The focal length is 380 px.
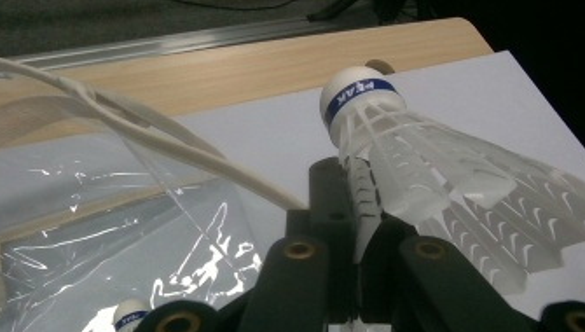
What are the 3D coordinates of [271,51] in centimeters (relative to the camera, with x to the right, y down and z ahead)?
(-2.8, -15.4, 51.3)

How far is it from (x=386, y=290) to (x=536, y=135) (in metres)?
0.575

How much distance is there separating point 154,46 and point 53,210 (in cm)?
105.9

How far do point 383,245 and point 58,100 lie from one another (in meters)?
0.260

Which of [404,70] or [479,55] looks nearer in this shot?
[404,70]

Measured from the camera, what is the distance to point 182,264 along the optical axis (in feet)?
1.120

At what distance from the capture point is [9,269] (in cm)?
30.4

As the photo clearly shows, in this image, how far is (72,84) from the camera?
0.637 feet

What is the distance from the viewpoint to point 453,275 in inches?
2.47

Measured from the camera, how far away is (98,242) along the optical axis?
333 millimetres

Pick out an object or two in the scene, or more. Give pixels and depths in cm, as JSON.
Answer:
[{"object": "open bag", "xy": [67, 219], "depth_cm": 33.4}]

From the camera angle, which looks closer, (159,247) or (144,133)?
(144,133)

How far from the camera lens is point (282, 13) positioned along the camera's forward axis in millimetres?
1514

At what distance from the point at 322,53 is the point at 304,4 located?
115.7 centimetres

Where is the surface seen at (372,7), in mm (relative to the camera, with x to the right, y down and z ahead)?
(351, -691, 1640)

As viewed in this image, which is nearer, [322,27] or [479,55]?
[479,55]

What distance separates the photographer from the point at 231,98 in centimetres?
46.0

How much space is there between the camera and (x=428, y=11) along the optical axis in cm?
151.2
